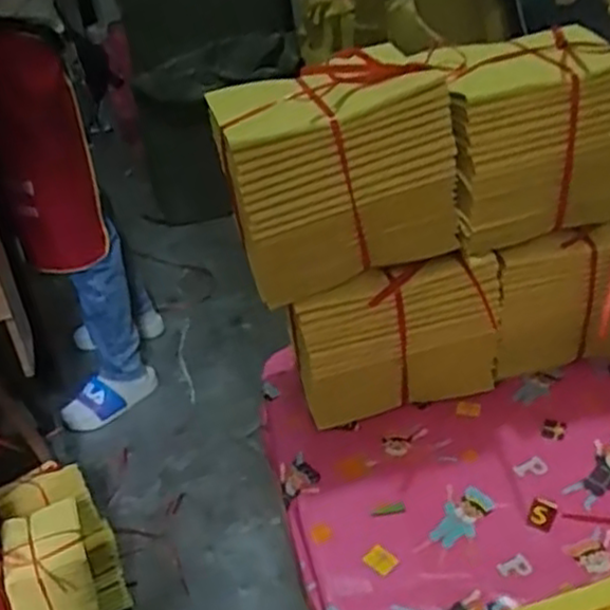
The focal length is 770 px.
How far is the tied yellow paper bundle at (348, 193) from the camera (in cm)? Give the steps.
Edges: (233, 201), (455, 138)
True size ~ 17.7 cm
Size in pixels = sqrt((455 - 233)**2 + (201 - 138)**2) = 231 px
Distance from the camera = focal length * true size / size in pixels = 770 * 17.7 / 231 = 59.0 cm
